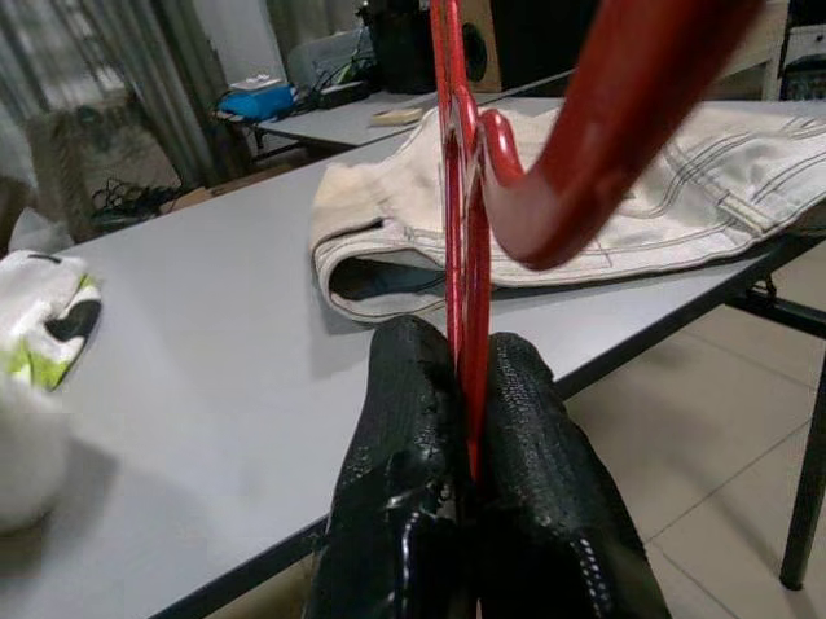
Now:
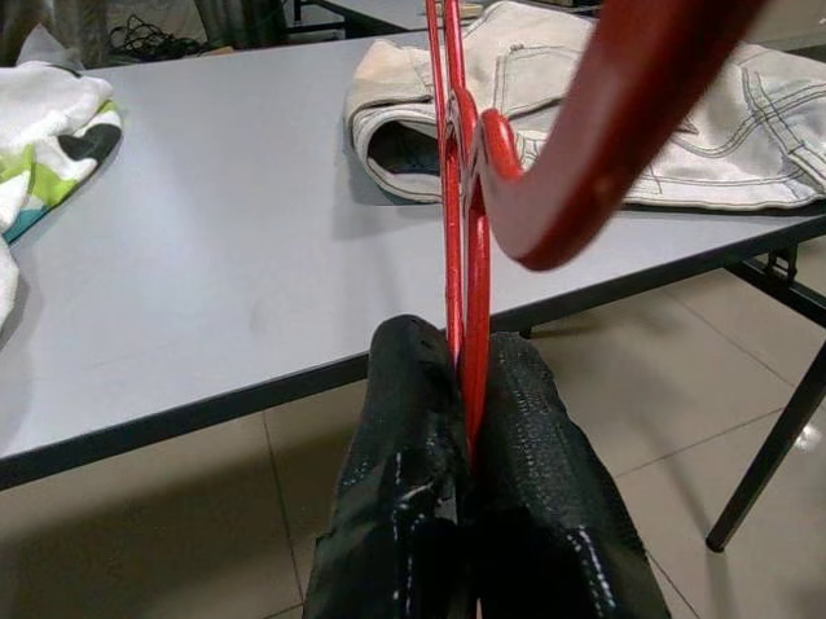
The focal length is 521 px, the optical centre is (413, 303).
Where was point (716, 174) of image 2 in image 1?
[659, 234]
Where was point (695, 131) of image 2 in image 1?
[633, 196]
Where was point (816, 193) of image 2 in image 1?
[752, 237]
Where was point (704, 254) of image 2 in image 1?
[663, 319]
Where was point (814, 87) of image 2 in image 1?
[724, 140]
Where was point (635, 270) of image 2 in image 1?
[600, 351]
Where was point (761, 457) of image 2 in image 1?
[805, 478]
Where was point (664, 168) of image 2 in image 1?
[610, 240]
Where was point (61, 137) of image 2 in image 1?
[47, 323]
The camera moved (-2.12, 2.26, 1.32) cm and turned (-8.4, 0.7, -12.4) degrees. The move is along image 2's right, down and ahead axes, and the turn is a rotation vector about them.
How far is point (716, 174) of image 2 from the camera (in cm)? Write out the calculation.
Same point in image 1: (659, 234)
Lens distortion: small
Without the rotation = (659, 234) rotated by (8.4, -0.7, 12.4) degrees = (674, 211)
Shift in x = 674 − 716 = -42 px
Pixels from centre = 674 − 413 = 261 px
Depth = (focal length × move right − pixels from centre × move ahead) ÷ shift = (521 × (-2.12) − 261 × 1.32) ÷ (-42) = (-1104.52 − 344.52) ÷ (-42) = -1449.04 ÷ (-42) = 34.5 cm
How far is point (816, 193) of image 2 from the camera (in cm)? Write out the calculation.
Same point in image 1: (752, 237)
Lens distortion: small
Without the rotation = (752, 237) rotated by (8.4, -0.7, 12.4) degrees = (764, 235)
Shift in x = 764 − 816 = -52 px
Pixels from centre = 764 − 413 = 351 px
Depth = (focal length × move right − pixels from centre × move ahead) ÷ shift = (521 × (-2.12) − 351 × 1.32) ÷ (-52) = (-1104.52 − 463.32) ÷ (-52) = -1567.84 ÷ (-52) = 30.2 cm
